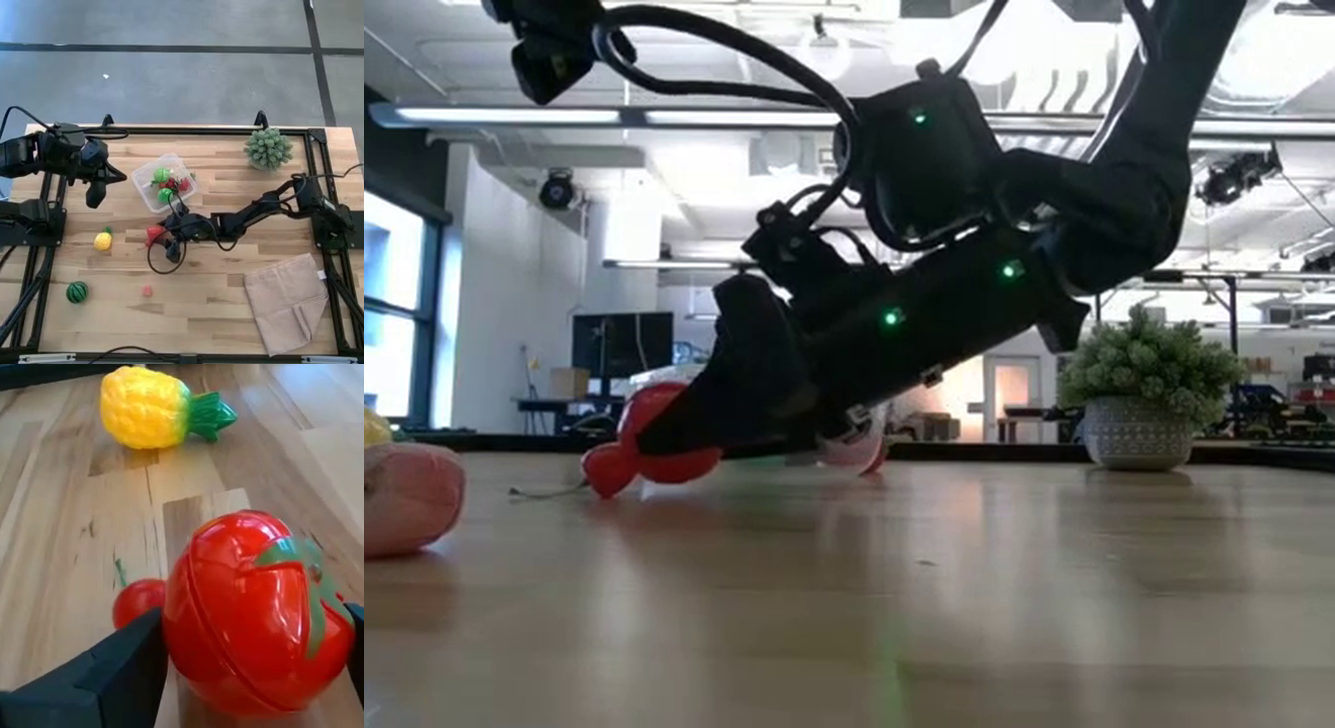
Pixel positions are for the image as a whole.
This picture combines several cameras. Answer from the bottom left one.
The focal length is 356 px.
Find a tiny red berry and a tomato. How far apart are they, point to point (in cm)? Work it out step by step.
Tiny red berry: pixel (137, 599), depth ≈ 11.5 cm
Tomato: pixel (254, 627), depth ≈ 7.6 cm
Gap across the image ≈ 3.5 cm
Depth gap = 11.5 − 7.6 = 3.9 cm
Straight-line distance = √(gap across the image² + depth gap²) = √(3.5² + 3.9²) = 5.2 cm
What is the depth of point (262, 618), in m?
0.08
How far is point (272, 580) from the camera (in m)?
0.08
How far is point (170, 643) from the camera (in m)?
0.09
